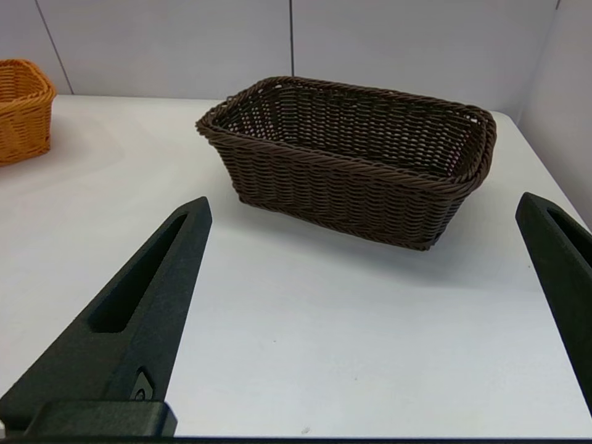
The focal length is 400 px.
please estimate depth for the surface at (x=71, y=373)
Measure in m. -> roughly 0.068 meters
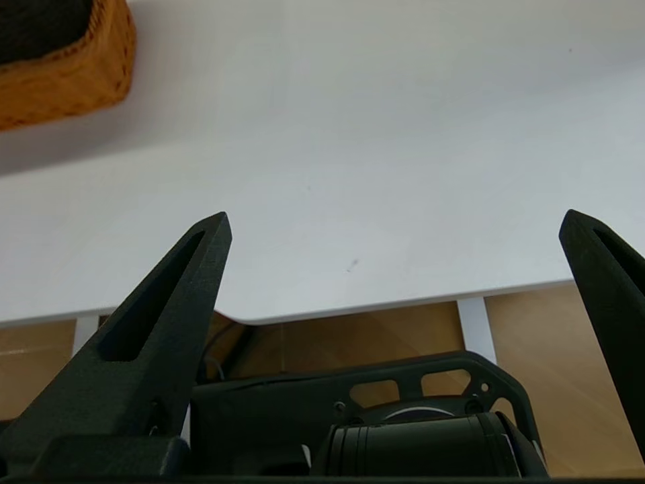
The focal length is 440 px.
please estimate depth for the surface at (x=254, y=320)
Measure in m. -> roughly 0.330 meters
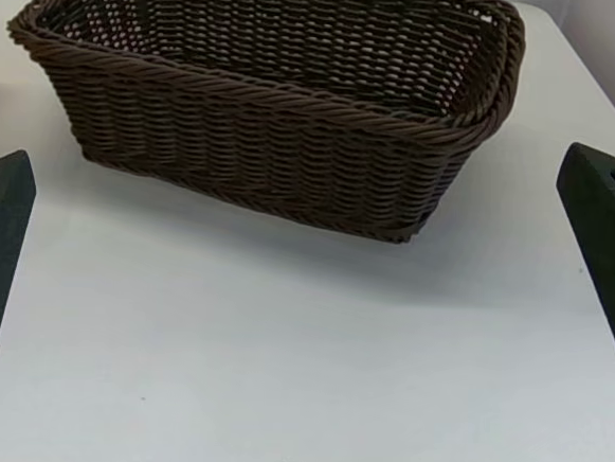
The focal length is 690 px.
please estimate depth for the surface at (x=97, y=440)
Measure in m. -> roughly 0.285 meters
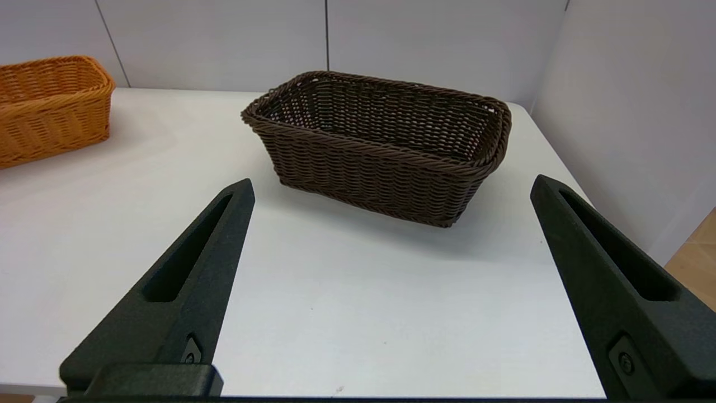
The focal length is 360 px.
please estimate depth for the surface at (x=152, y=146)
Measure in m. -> roughly 0.522 meters
